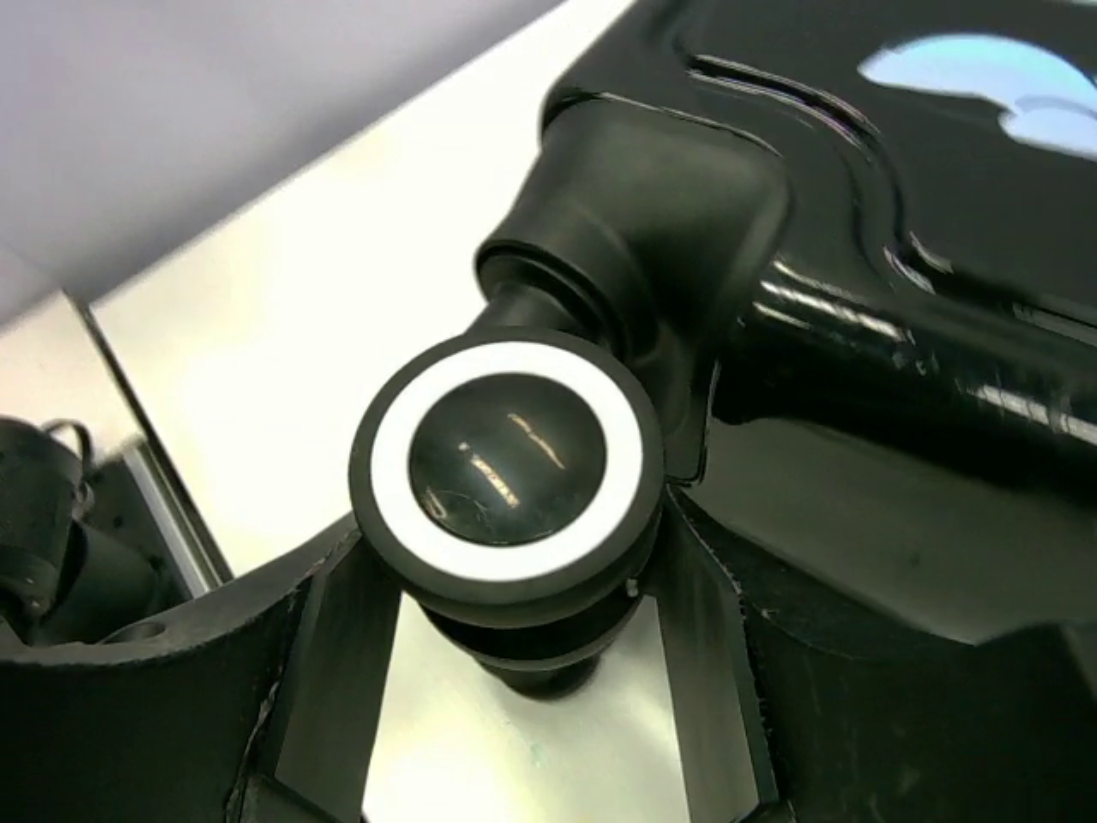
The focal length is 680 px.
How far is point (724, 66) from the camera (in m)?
0.158
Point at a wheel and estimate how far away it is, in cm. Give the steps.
Pixel: (506, 460)
Edges: (388, 384), (636, 581)
Span in the image = √((636 − 388)² + (581 − 384)²) = 317 px
True span ≈ 5.7 cm
Depth = focal length × true span / span in the image = 680 × 5.7 / 317 = 12.2 cm
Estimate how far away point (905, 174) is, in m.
0.135
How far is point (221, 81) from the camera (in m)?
0.506
